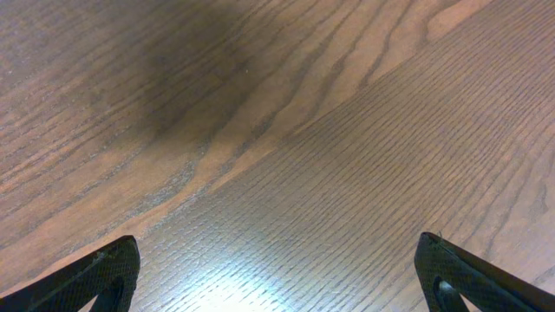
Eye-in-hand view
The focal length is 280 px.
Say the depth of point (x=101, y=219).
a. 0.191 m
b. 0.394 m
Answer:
a.
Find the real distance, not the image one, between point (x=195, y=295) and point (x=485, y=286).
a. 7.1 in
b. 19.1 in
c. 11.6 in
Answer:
a.
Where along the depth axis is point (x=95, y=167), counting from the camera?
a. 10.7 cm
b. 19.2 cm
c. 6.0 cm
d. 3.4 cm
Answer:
b.
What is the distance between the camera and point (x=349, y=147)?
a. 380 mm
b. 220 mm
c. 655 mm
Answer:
b.
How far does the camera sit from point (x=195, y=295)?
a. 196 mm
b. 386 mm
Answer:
a.
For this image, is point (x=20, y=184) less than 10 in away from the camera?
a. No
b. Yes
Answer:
b.
